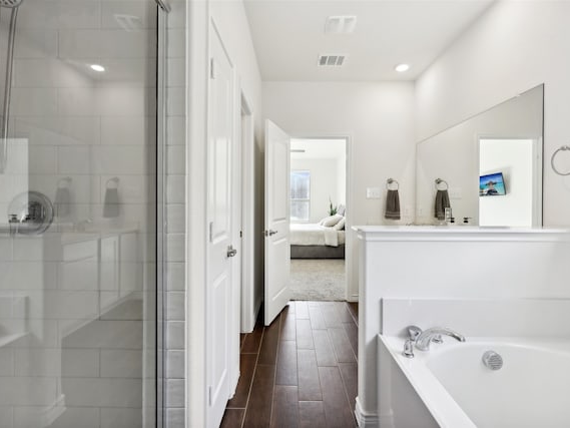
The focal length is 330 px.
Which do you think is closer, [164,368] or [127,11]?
[127,11]

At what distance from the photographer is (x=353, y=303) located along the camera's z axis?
384cm

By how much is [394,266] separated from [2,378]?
1.46m

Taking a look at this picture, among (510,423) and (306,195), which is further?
(306,195)

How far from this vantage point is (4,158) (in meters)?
0.63

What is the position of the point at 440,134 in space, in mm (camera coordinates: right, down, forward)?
(1584, -808, 3355)

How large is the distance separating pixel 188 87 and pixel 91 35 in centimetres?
41

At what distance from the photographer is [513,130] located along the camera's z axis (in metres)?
2.23

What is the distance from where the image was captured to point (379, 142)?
4010mm

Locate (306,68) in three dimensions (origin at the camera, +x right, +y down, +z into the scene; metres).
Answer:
(0.23, -1.60, 3.62)

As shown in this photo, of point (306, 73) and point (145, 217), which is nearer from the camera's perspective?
point (145, 217)

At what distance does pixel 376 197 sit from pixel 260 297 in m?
1.81

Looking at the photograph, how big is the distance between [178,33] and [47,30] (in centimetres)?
63

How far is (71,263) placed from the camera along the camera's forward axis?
82cm

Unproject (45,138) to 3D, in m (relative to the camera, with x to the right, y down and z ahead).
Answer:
(-0.53, -0.17, 0.72)

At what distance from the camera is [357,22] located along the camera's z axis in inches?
109

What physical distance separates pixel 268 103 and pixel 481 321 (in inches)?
127

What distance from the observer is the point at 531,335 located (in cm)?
159

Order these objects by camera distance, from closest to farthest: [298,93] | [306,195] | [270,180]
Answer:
[270,180]
[298,93]
[306,195]

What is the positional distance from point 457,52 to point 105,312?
3444 millimetres

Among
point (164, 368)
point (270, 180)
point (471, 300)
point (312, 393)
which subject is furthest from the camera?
point (270, 180)

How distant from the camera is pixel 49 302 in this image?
0.74 metres

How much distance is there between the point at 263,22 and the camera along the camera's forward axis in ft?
9.03
